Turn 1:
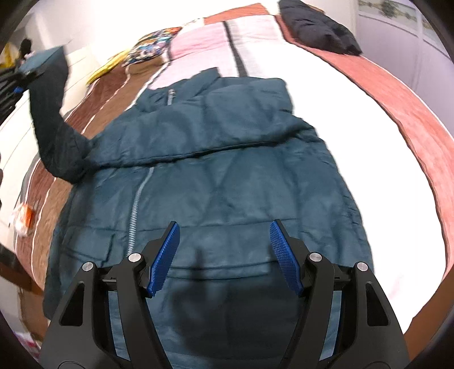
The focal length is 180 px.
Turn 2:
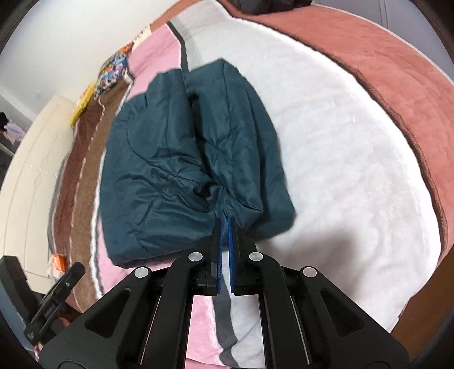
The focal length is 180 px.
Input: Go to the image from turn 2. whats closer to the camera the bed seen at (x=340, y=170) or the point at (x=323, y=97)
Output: bed seen at (x=340, y=170)
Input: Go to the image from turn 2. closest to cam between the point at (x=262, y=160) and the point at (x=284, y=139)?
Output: point at (x=262, y=160)
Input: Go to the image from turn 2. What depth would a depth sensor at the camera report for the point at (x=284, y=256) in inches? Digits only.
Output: 7.3
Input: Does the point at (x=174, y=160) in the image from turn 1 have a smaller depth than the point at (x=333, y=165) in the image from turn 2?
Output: No.
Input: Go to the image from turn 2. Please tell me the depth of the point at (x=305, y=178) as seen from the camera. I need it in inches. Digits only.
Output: 8.3
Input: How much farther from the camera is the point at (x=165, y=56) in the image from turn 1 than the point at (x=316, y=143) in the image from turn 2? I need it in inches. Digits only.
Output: 24.1
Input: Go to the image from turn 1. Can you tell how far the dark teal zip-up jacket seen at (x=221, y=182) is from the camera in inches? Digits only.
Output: 8.8
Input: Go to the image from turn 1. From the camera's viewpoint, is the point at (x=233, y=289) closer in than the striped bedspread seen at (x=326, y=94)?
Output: Yes.
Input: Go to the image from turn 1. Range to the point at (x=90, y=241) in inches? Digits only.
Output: 7.9
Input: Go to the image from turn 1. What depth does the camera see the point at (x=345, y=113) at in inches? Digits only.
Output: 10.8
